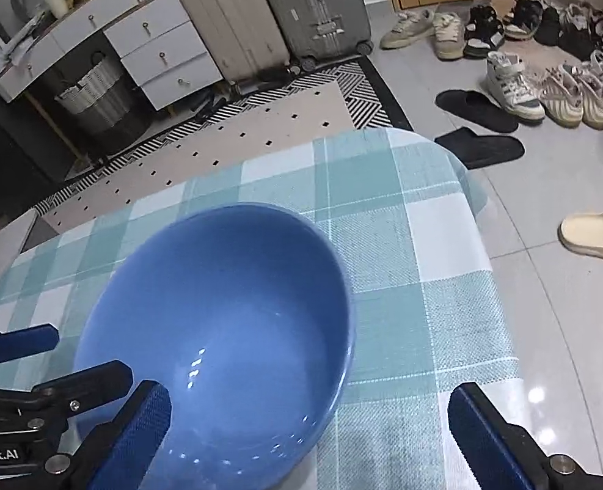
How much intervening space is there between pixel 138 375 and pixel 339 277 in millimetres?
148

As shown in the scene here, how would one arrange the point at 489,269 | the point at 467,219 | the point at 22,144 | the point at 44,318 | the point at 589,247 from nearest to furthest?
the point at 489,269
the point at 467,219
the point at 44,318
the point at 589,247
the point at 22,144

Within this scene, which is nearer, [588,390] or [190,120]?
[588,390]

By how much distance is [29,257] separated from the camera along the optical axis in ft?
1.588

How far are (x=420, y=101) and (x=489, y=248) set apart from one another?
1.980 ft

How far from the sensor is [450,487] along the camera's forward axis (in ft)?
0.527

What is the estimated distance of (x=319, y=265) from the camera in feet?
0.627

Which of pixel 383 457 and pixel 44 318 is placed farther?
pixel 44 318

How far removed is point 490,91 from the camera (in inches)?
40.88

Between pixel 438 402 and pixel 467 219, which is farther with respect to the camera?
pixel 467 219

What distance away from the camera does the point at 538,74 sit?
0.911 metres

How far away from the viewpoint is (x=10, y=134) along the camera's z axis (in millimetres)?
1427

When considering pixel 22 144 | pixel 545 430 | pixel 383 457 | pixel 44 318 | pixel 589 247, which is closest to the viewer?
pixel 383 457

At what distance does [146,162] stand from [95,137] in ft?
1.406

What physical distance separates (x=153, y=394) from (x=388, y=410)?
0.150m

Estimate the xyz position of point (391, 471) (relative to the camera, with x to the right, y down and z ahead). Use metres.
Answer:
(0.051, 0.125, 0.178)

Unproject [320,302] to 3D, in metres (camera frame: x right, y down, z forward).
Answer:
(0.010, 0.030, 0.199)

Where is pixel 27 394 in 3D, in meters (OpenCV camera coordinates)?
(-0.116, 0.058, 0.117)

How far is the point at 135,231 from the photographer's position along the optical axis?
0.398 metres

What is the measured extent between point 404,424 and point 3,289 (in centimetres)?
61.4

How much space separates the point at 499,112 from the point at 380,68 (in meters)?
0.539

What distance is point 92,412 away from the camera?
173 mm

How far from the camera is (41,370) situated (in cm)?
32.6
